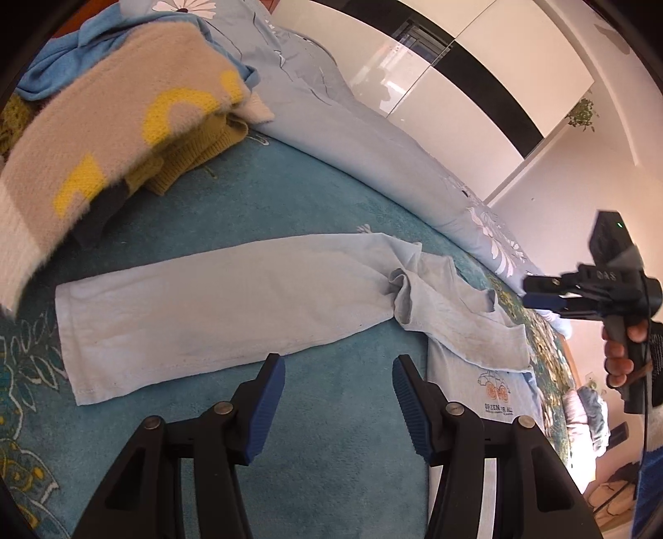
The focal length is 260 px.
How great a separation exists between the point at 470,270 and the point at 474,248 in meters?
0.077

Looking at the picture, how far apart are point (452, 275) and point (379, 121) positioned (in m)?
0.862

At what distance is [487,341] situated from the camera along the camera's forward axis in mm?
337

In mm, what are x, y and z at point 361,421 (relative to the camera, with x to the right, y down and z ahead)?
(20, 97, 172)

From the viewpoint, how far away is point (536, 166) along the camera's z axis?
2.323m

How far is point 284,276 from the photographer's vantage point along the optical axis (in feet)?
0.688

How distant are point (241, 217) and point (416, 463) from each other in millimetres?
275

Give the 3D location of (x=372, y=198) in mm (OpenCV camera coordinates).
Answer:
(67, -166, 432)

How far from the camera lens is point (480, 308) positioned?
0.406 meters

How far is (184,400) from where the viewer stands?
4.58 inches

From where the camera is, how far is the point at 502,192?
9.379ft

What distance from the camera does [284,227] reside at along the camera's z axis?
256 millimetres

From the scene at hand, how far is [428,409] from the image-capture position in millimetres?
77

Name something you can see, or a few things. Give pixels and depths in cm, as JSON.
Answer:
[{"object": "teal bedspread", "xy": [249, 199], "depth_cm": 25.2}, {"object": "outstretched sleeve", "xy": [207, 315], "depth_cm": 15.4}]

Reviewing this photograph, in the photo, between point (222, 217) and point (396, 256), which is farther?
point (396, 256)

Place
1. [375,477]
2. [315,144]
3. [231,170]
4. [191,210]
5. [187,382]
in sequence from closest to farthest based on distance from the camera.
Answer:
[187,382]
[375,477]
[191,210]
[231,170]
[315,144]

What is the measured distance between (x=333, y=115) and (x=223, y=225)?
431mm

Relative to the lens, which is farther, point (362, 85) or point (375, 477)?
point (362, 85)
